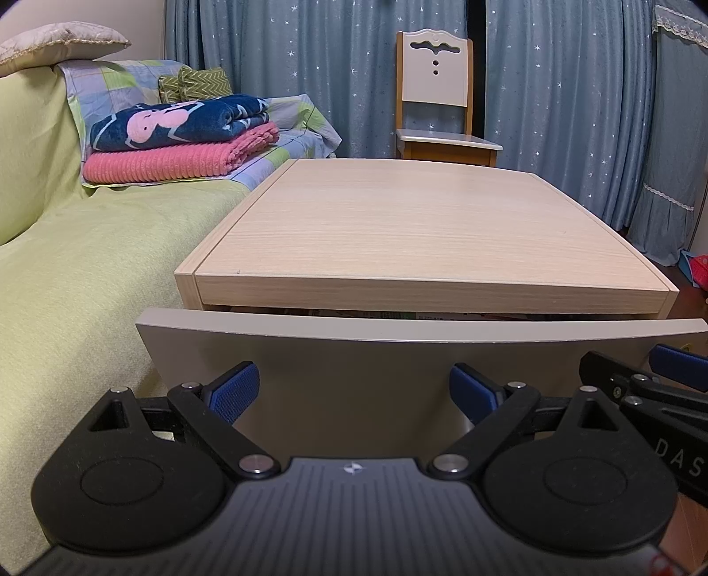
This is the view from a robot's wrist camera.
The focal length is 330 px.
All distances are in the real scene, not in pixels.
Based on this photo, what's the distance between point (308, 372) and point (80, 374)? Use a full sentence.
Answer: In the real scene, point (308, 372) and point (80, 374) are separated by 28.3 centimeters, point to point.
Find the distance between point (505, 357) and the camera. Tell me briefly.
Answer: The depth of point (505, 357) is 13.8 centimeters.
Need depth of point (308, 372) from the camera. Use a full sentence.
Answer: Seen from the camera, point (308, 372) lies at a depth of 14.9 centimeters.
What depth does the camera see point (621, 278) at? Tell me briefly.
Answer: Looking through the camera, point (621, 278) is about 20.2 centimeters away.
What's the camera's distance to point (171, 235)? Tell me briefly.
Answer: The distance between the lens and point (171, 235) is 44.6 centimeters.
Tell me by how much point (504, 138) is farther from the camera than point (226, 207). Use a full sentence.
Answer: The offset in depth of point (504, 138) relative to point (226, 207) is 93.5 centimeters.
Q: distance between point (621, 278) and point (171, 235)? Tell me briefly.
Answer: The Euclidean distance from point (621, 278) to point (171, 235) measures 55.6 centimeters.
